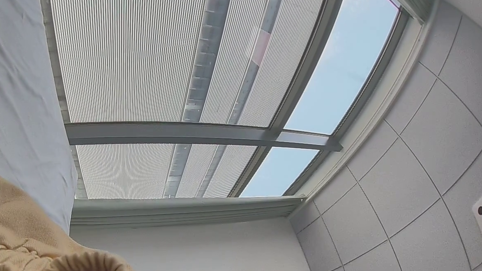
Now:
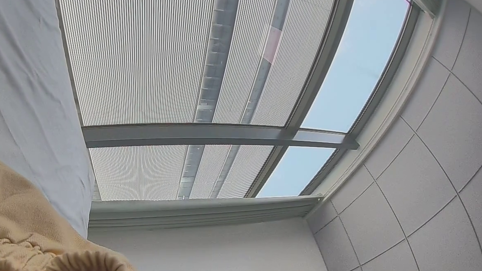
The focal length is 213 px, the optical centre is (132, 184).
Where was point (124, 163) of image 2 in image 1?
[108, 161]
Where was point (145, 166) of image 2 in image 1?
[131, 164]
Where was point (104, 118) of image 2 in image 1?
[89, 115]
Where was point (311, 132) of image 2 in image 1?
[294, 133]
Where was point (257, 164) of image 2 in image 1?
[241, 163]
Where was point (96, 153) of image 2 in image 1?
[80, 151]
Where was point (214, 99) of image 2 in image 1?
[201, 100]
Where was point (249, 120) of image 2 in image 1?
[236, 121]
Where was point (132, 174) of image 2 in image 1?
[116, 172]
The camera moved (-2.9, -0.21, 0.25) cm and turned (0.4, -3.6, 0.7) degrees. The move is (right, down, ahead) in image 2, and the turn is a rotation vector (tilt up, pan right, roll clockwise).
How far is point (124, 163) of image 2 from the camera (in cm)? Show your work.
Same point in image 1: (108, 161)
Lens distortion: small
Corrected for the turn = (108, 161) rotated by (-0.4, 3.6, -0.7) degrees = (121, 163)
Shift in x = 121 − 124 = -3 px, too small to triangulate
Depth by eye ≈ 167.9 cm
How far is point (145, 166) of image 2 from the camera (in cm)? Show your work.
Same point in image 1: (131, 164)
Lens distortion: small
Corrected for the turn = (131, 164) rotated by (-0.4, 3.6, -0.7) degrees = (144, 165)
Shift in x = 144 − 145 = -1 px, too small to triangulate
Depth by eye ≈ 171.6 cm
